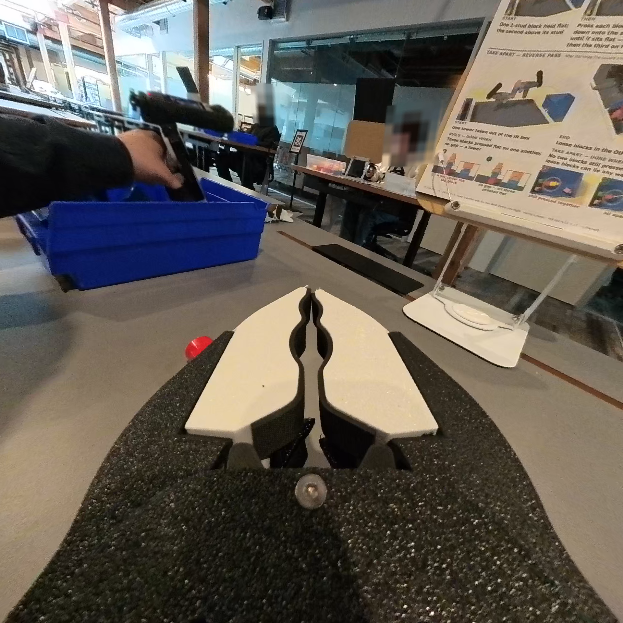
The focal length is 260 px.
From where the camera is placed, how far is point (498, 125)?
367 millimetres

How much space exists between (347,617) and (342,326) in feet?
0.235

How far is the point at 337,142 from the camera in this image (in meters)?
4.391

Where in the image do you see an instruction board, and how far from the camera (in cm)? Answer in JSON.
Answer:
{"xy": [539, 135], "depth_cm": 34.6}

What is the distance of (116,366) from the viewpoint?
0.227 metres

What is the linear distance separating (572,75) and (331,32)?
5281mm

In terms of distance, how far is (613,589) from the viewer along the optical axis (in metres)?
0.161

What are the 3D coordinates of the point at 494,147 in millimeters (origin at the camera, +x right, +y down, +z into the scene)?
(259, -232, 370)

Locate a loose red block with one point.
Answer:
(197, 347)

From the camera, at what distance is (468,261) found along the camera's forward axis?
11.146ft

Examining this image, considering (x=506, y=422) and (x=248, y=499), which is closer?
(x=248, y=499)

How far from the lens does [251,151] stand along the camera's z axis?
120.87 inches

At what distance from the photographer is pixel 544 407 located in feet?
0.965

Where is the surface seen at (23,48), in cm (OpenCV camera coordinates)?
(-506.7, -462.2, 459.4)

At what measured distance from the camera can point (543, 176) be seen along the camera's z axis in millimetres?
346

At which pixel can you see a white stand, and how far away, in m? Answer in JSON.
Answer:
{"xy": [472, 323], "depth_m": 0.425}

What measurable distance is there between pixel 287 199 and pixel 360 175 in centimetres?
324.6

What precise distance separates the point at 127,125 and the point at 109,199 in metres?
5.763

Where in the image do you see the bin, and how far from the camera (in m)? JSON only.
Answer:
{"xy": [152, 236], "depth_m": 0.328}

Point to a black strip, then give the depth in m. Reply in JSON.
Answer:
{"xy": [367, 266], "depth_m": 0.586}

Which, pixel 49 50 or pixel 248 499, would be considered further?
pixel 49 50

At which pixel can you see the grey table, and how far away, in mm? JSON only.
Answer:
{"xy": [101, 354], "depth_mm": 235}

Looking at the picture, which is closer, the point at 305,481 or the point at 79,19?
the point at 305,481
